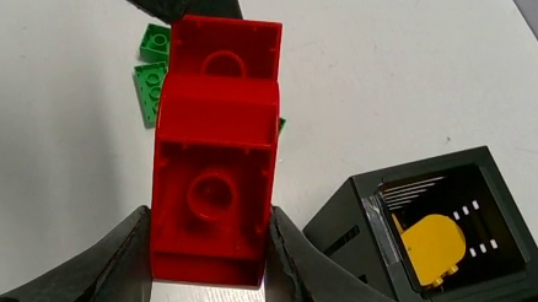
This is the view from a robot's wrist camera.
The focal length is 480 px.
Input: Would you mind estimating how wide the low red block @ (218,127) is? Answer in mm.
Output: 31 millimeters
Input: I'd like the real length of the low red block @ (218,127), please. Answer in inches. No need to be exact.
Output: 3 inches
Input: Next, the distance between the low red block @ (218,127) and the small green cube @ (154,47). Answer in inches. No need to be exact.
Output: 15 inches
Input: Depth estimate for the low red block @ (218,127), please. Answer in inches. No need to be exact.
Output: 5 inches
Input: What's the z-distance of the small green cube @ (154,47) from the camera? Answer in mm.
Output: 474 millimeters
